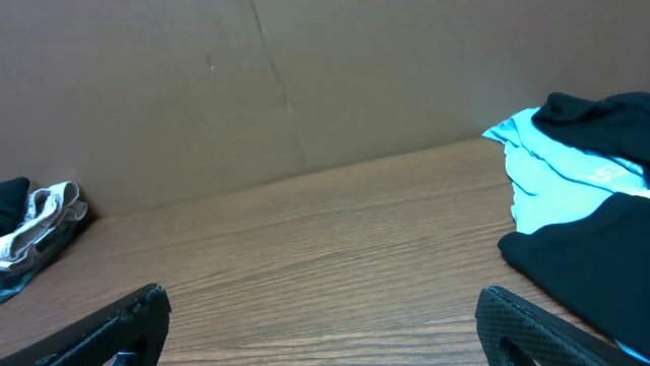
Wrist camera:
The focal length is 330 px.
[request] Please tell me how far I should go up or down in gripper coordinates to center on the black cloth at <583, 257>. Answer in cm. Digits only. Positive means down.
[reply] 11.6
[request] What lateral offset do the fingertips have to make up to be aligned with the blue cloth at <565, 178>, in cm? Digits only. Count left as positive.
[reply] -29.9
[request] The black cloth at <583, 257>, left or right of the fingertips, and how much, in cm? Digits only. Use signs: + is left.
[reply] -23.8
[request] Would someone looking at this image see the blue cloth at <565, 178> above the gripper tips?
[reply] yes
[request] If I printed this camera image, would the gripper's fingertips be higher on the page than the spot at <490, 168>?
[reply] no
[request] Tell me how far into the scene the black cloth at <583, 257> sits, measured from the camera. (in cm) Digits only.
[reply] 29.8
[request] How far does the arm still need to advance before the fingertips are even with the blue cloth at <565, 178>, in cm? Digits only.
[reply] 29.9
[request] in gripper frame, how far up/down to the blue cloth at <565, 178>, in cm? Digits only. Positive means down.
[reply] 9.3
